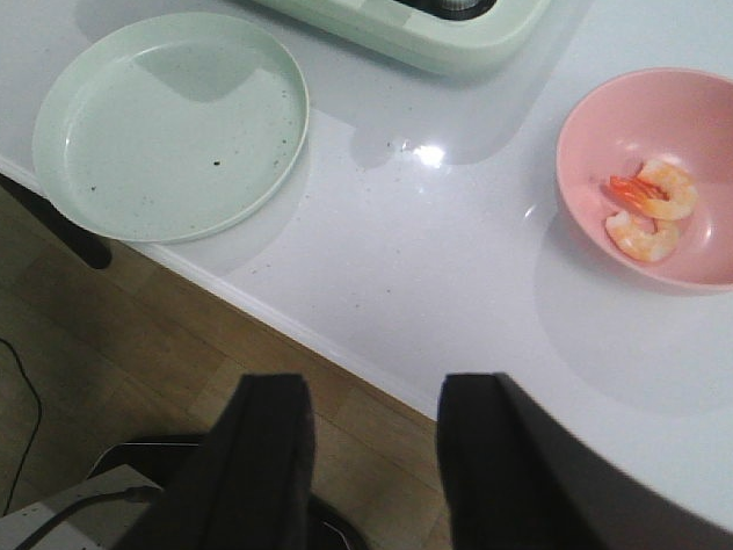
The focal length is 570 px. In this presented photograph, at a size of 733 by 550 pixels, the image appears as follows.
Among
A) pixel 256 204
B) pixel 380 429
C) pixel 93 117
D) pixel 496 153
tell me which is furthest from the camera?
pixel 380 429

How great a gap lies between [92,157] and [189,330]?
0.880 m

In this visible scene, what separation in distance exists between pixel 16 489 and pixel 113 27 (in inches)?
41.16

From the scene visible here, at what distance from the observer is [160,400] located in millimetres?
1180

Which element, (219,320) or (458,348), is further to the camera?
(219,320)

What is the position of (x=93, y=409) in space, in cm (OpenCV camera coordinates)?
(-56.2, 27.5, 118.6)

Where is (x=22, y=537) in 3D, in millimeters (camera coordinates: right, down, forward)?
(-387, 295, 649)

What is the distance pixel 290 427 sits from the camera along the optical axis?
3.57 inches

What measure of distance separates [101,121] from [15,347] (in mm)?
1053

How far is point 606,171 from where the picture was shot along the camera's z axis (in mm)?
354

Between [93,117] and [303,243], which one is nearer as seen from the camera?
[303,243]

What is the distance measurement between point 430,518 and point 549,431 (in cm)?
101.0

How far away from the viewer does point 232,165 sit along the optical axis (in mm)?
384

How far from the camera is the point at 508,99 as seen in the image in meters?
0.396

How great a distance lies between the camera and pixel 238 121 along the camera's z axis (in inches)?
15.67

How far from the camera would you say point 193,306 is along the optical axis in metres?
1.248

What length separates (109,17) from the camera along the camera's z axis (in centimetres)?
45.3

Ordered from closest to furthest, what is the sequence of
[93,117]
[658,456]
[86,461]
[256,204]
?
[658,456] → [256,204] → [93,117] → [86,461]

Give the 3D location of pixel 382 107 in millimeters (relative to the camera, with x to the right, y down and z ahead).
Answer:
(11, -118, 400)

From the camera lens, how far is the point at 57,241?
1.336 meters

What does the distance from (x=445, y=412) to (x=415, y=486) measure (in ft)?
3.275

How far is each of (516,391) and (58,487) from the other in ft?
4.168
